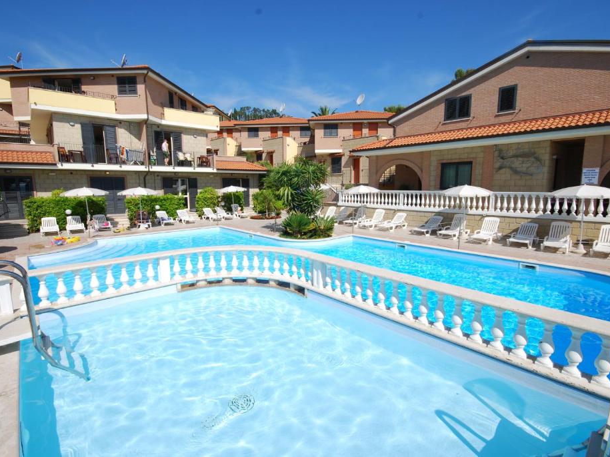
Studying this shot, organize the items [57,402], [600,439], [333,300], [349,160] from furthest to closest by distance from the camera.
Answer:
[349,160]
[333,300]
[57,402]
[600,439]

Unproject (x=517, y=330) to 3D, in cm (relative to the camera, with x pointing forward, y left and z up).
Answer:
(412, -279, -135)

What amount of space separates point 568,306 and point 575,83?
46.1 feet

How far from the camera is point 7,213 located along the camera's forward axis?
1987 centimetres

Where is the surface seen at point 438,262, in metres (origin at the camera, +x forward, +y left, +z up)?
(12.13, -5.15, -1.30)

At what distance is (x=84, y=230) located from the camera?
19.2 m

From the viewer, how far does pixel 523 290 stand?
29.1 ft

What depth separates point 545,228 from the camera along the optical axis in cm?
1383

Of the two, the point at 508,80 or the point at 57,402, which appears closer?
the point at 57,402

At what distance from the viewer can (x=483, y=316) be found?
24.7 feet

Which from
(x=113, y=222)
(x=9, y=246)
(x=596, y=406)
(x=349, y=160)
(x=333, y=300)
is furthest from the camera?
(x=349, y=160)

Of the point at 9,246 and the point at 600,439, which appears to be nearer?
the point at 600,439

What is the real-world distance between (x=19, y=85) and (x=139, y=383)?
2892cm

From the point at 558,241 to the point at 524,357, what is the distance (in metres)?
11.1

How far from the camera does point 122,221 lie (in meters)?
22.6

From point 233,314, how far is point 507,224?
14.0 meters

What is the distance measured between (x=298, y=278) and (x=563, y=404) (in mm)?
5456

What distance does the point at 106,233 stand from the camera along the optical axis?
18.3 metres

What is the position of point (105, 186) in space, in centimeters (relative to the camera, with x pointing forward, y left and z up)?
(2287, 1442, 301)

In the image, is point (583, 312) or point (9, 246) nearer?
point (583, 312)

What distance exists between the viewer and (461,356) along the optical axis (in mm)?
4667

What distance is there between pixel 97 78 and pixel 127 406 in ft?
88.8

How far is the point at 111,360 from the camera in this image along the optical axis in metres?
5.29
